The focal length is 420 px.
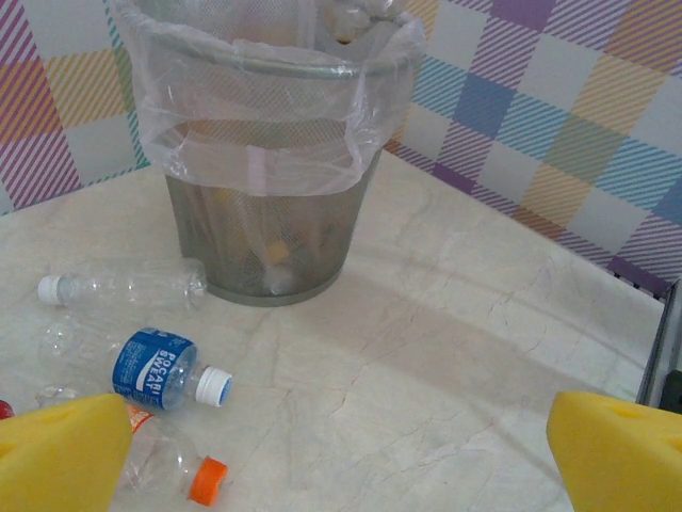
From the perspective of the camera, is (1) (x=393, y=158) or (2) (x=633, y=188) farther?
(1) (x=393, y=158)

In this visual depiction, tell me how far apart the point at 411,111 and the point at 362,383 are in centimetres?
57.5

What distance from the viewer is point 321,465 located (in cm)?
36.3

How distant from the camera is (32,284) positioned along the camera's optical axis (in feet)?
1.495

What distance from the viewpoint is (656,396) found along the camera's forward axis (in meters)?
0.473

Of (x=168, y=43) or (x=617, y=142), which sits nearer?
(x=168, y=43)

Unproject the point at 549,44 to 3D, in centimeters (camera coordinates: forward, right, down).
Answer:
(61.4, 31.8, -31.6)

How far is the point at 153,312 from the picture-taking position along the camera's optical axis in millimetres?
453

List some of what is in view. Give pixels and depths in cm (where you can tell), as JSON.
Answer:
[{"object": "blue-labelled bottle", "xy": [158, 368], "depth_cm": 34.3}, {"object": "orange-capped bottle", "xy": [172, 469], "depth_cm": 30.8}, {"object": "clear white-capped bottle", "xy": [123, 286]}]

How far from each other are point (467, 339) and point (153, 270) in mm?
355

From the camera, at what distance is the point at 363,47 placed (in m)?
0.455

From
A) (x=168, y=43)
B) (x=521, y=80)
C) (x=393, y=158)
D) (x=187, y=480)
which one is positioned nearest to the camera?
(x=168, y=43)

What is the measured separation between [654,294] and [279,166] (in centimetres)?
64.2

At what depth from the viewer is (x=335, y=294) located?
1.678 feet

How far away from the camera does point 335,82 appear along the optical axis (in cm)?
29.0

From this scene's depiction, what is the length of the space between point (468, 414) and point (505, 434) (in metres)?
0.039

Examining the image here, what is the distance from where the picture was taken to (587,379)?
1.559ft

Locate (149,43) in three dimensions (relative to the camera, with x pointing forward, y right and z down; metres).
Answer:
(0.278, -0.124, -0.143)
